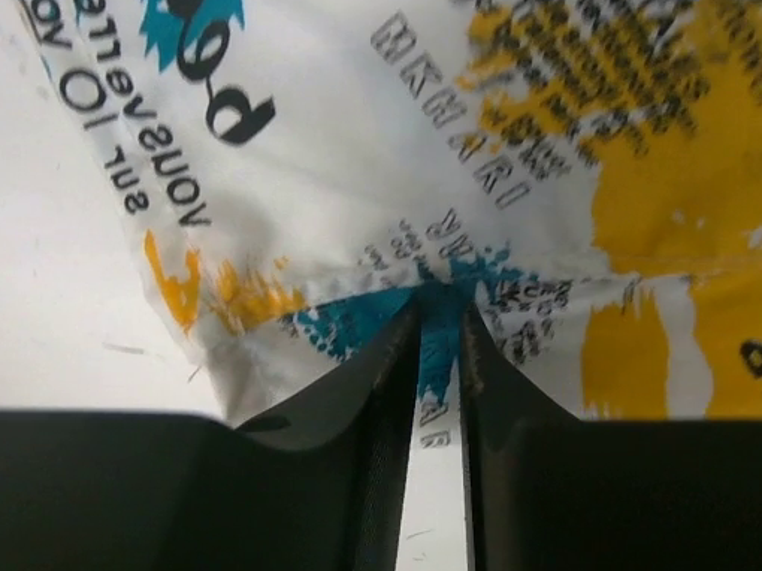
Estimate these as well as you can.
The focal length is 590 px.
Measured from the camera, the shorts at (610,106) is 11 cm away.
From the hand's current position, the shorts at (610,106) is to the right.
